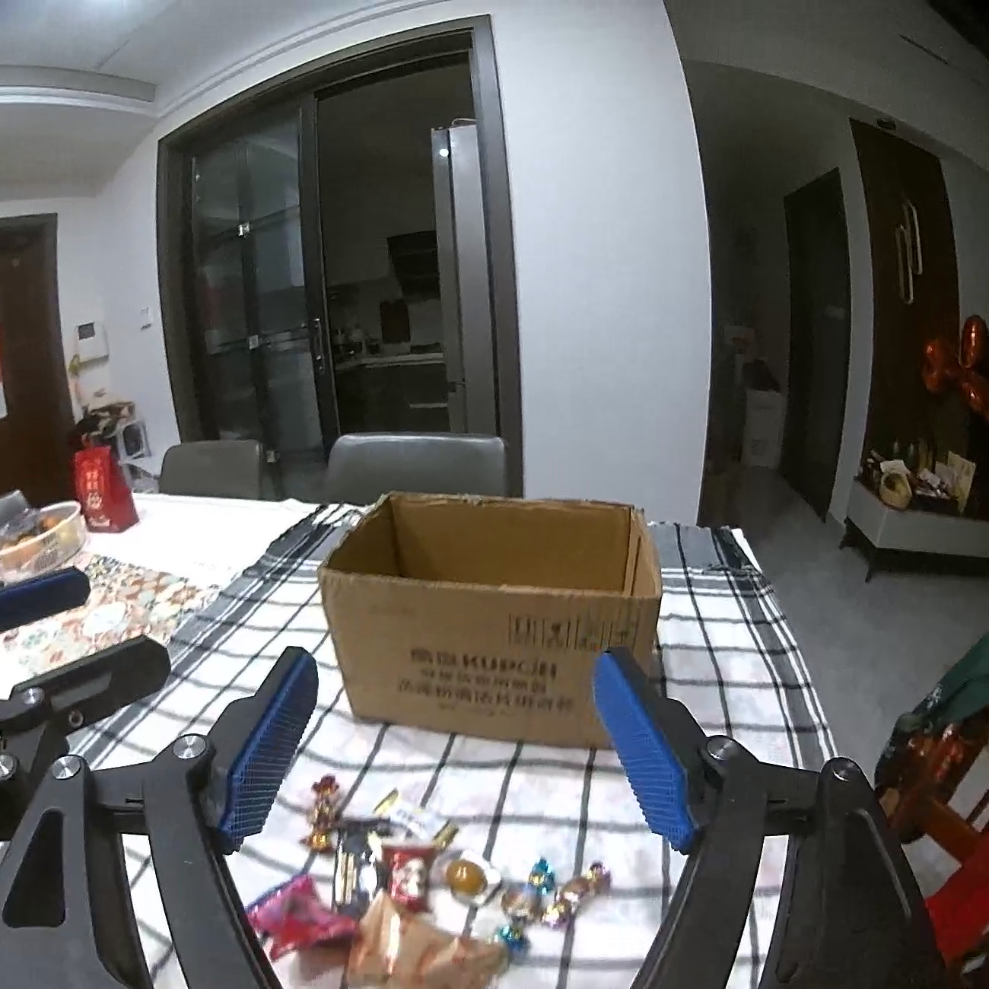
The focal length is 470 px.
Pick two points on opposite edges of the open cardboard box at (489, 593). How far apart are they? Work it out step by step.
Actual size ≈ 20.6 cm
Edges: (481, 738), (495, 497)
Apparent size = √((495 - 481)² + (738 - 497)²) = 241 px
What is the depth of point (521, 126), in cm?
103.6
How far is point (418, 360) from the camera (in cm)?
342.9
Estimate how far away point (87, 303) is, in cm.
163.9
